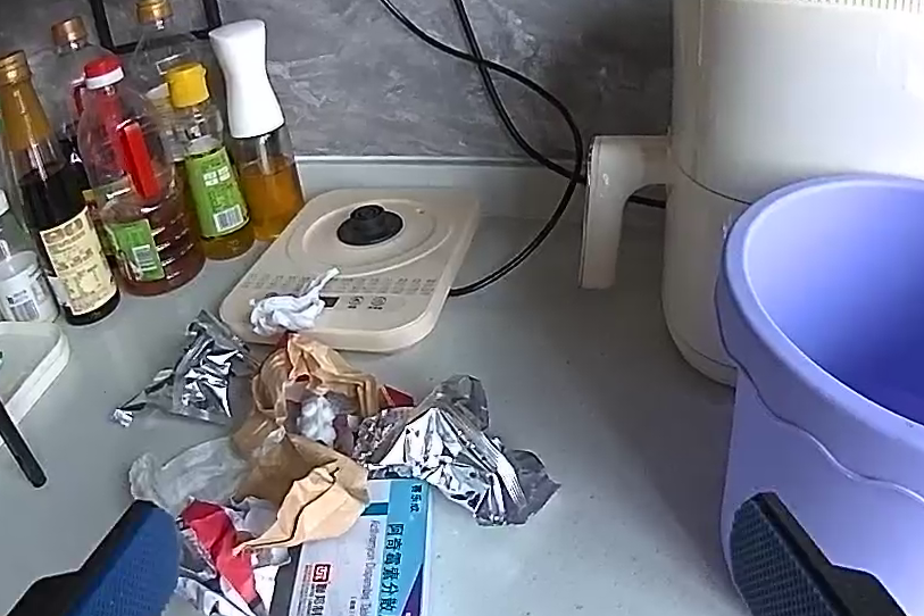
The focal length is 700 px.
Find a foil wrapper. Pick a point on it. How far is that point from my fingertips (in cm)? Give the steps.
Where the fingertips would meet: pixel (456, 493), depth ~ 12.9 cm
Foil wrapper: pixel (441, 442), depth ~ 34.5 cm
Ahead = object depth - fingertip depth = 34.5 - 12.9 = 21.6 cm
Right of the fingertips ~ -0.6 cm
Down from the fingertips ~ 3.4 cm
Total distance = sqrt(ahead**2 + right**2 + down**2) = sqrt(21.6**2 + (-0.6)**2 + 3.4**2) = 21.9 cm
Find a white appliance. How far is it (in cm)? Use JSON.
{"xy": [814, 63], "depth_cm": 28.1}
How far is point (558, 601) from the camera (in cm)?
30.9
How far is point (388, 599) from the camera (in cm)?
29.6
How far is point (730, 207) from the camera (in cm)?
34.4
